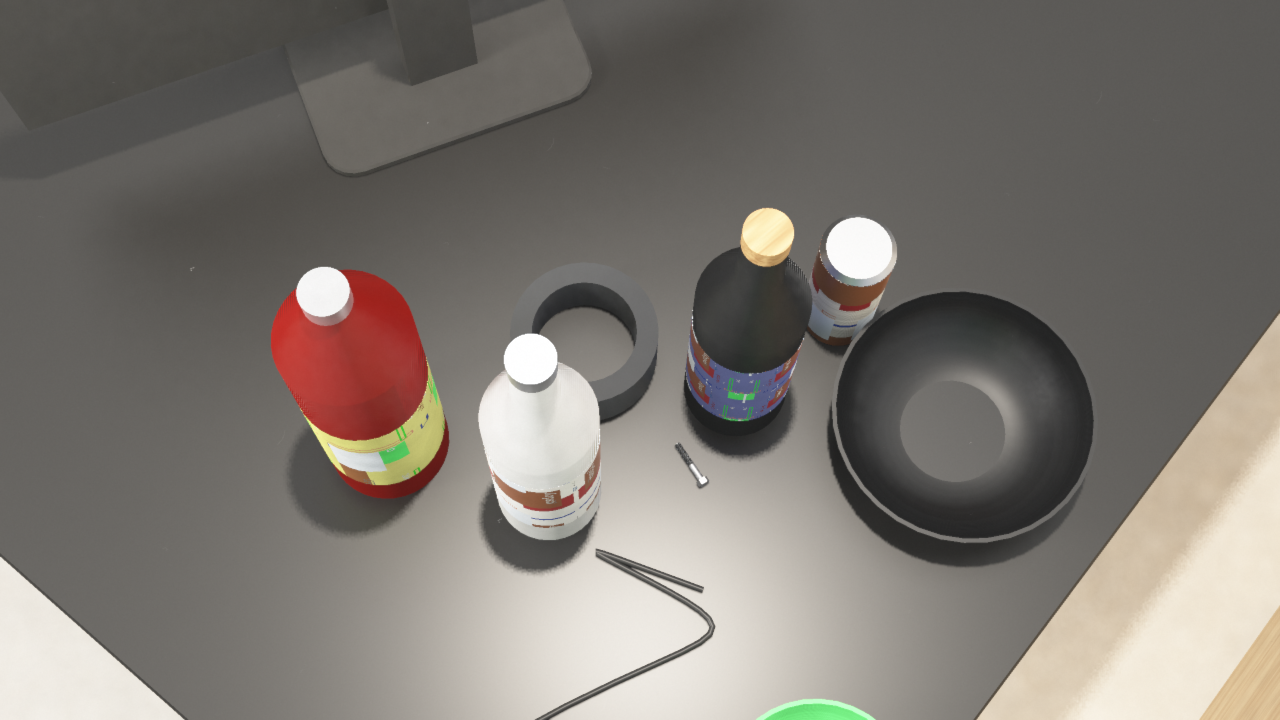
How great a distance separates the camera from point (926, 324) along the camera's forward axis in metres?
1.302

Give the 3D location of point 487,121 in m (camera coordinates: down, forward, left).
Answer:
(-0.185, 1.367, 0.118)

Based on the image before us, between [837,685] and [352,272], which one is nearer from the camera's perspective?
[352,272]

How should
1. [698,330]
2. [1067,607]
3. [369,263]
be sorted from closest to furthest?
1. [698,330]
2. [369,263]
3. [1067,607]

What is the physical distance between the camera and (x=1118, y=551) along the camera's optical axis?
7.250 feet

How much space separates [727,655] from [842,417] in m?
0.188

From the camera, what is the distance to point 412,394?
111.3 cm

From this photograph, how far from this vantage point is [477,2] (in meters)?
1.399

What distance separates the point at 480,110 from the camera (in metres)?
1.370

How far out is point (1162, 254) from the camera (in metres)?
1.350

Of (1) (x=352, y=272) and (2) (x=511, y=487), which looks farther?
(2) (x=511, y=487)

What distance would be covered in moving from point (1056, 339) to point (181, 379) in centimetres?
64.3

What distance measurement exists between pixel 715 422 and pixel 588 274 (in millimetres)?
142

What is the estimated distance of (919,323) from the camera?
1.300m

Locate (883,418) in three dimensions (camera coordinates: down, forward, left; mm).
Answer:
(43, 1300, -179)

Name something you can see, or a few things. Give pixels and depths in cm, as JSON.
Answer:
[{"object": "can", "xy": [849, 277], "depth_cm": 119.8}]

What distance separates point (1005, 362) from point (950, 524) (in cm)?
13.5

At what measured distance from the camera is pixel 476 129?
1.365 m
